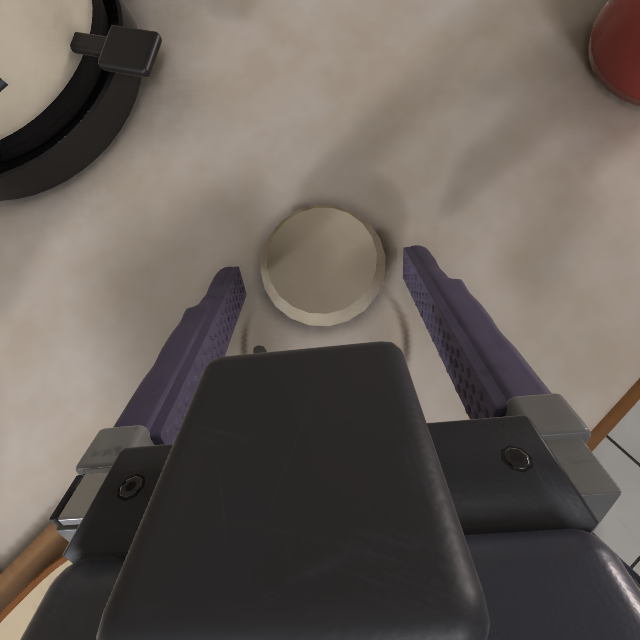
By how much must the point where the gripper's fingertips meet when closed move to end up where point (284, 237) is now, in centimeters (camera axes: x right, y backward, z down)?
(-2.1, -1.5, -2.1)

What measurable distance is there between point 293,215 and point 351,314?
0.211ft

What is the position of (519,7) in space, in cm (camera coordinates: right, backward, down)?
(12.6, -20.8, -19.7)

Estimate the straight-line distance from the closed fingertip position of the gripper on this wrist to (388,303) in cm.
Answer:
4.6

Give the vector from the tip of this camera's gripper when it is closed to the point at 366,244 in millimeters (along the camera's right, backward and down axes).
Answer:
(24, -11, -16)

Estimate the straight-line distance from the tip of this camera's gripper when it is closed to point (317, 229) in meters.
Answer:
0.029

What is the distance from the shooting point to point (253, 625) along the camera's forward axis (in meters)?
0.025

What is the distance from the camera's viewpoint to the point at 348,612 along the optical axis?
0.025 m

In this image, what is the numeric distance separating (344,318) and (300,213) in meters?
0.063

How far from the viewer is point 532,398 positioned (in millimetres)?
75

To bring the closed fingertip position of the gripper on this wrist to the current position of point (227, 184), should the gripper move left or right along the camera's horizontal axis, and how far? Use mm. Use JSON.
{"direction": "left", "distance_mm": 59}

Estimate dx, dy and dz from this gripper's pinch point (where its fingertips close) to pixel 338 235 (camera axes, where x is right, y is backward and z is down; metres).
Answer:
(0.009, -0.013, -0.022)

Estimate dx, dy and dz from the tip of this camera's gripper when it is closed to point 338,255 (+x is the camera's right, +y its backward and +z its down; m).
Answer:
(0.009, -0.011, -0.010)

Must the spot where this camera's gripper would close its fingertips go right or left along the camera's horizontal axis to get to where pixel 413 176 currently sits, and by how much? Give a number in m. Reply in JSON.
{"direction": "right", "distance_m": 0.055}

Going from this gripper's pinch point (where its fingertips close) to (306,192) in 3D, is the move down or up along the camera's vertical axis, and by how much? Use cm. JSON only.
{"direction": "up", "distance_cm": 5.4}

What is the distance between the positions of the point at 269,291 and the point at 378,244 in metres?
0.066

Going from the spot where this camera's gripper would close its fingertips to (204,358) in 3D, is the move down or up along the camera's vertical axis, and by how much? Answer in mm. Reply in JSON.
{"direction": "down", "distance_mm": 38}

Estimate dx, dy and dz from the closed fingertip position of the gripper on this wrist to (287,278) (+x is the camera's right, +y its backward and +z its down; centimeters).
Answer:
(-1.9, -1.2, 0.2)

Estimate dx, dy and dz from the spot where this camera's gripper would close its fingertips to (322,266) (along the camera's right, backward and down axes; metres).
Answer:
(0.000, -0.011, -0.004)

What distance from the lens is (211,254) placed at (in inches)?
7.91
